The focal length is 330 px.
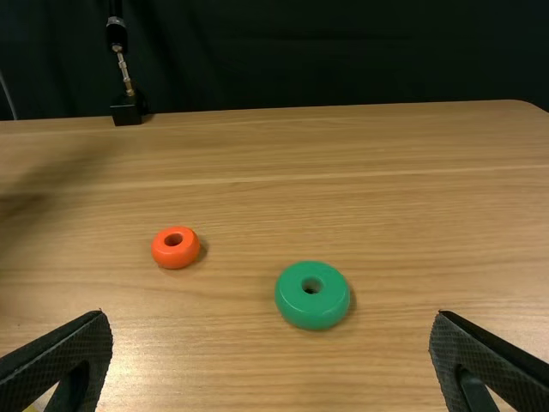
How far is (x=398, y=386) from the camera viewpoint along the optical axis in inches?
8.46

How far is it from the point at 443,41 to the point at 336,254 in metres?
0.542

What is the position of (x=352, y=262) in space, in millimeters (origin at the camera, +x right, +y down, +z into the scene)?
(75, 50, 302)

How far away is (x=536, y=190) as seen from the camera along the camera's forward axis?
37.8 centimetres

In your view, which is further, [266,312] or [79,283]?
[79,283]

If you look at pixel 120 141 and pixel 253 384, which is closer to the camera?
pixel 253 384

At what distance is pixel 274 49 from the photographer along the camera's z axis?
645 mm

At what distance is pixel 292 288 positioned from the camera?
0.256 m

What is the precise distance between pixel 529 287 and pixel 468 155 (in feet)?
0.741

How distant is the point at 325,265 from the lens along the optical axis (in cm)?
27.4

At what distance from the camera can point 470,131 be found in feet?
1.649

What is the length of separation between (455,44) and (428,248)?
0.507 metres

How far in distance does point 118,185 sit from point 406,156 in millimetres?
378

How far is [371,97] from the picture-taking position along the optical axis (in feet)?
2.253

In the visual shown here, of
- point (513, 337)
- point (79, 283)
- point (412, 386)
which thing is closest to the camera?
point (412, 386)

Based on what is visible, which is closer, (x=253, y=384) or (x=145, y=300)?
(x=253, y=384)

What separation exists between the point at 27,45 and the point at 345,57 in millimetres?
618

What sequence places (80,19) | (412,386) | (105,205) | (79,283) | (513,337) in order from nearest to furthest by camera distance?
(412,386)
(513,337)
(79,283)
(105,205)
(80,19)

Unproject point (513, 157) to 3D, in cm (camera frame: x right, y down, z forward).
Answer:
(32.6, -6.7, 44.0)

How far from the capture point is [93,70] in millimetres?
663

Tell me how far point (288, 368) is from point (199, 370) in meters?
0.061

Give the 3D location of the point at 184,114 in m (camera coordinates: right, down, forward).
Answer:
(-0.152, -0.166, 0.595)

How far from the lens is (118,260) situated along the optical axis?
314mm
